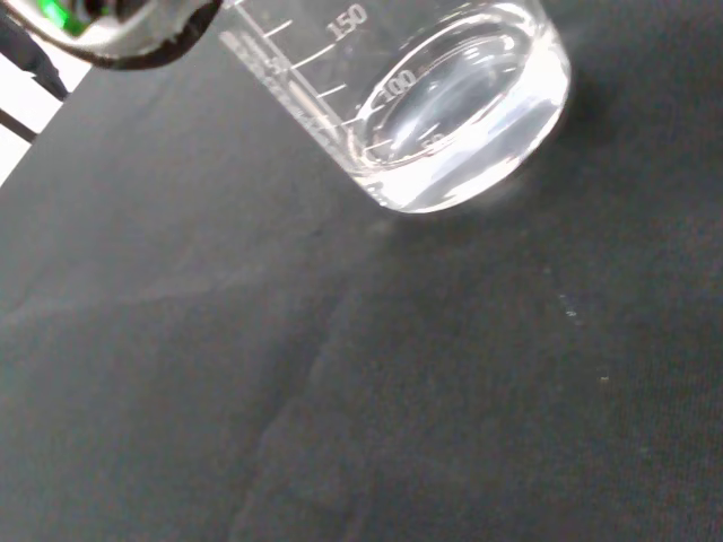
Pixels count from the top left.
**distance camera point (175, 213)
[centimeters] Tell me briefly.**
Depth: 29.6 centimetres.

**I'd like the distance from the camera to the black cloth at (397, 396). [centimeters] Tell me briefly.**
It's about 15.0 centimetres away.

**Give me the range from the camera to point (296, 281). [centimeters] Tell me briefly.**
Looks like 20.4 centimetres.

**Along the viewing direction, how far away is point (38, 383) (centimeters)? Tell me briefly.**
Around 27.5 centimetres.

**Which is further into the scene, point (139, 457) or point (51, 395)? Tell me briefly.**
Point (51, 395) is further.

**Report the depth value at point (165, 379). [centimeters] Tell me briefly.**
Around 21.6 centimetres.

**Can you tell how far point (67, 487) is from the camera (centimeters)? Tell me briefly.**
Close to 21.3 centimetres.

